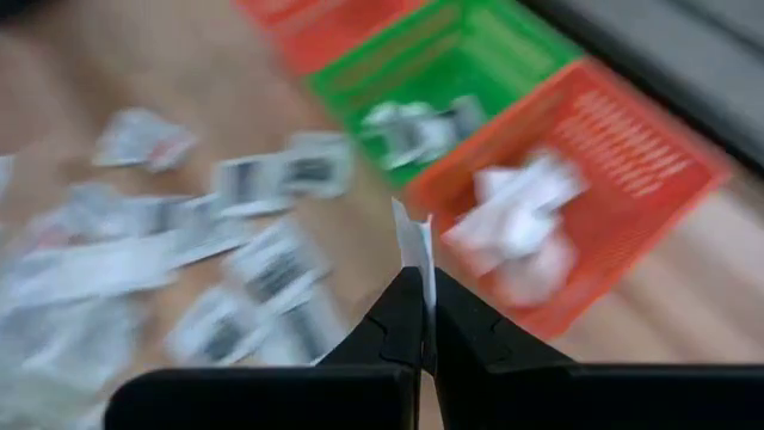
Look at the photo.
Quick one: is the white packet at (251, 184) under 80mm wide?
yes
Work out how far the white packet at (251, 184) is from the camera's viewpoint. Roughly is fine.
Close to 30cm.
